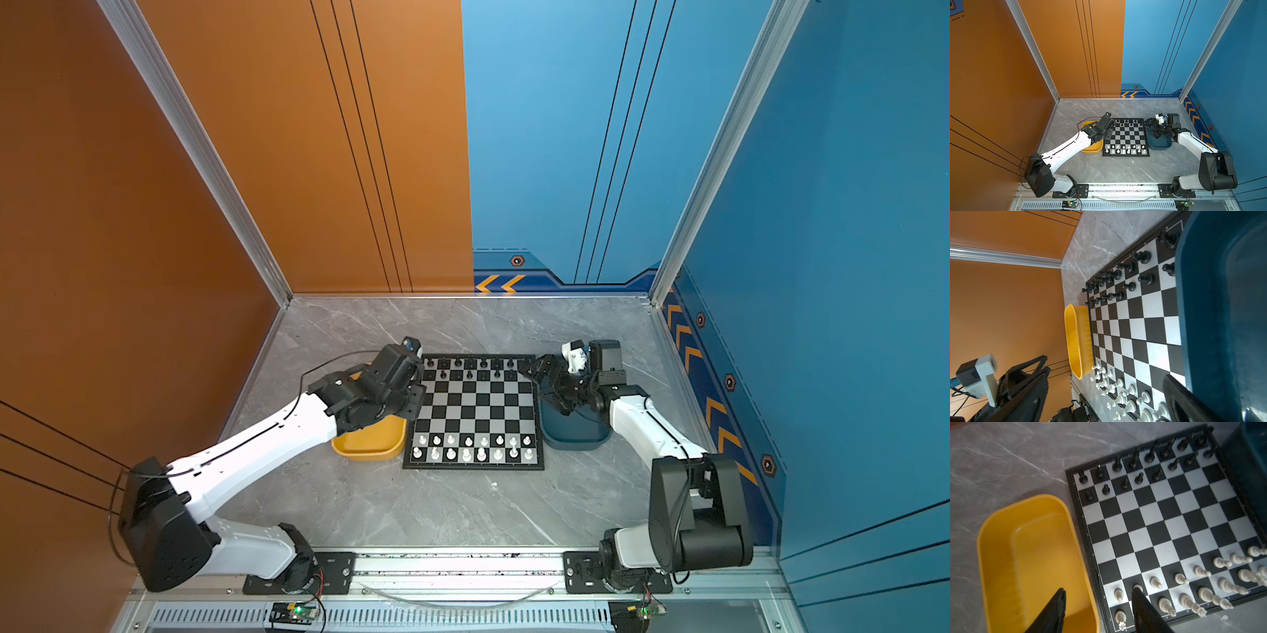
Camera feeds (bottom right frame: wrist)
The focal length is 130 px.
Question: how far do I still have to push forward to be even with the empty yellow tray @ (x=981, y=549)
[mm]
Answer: The axial distance from the jaws to the empty yellow tray @ (x=981, y=549) is 111 millimetres.

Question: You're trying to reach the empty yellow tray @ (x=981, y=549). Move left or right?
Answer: Relative to my fingers, the empty yellow tray @ (x=981, y=549) is on my left.

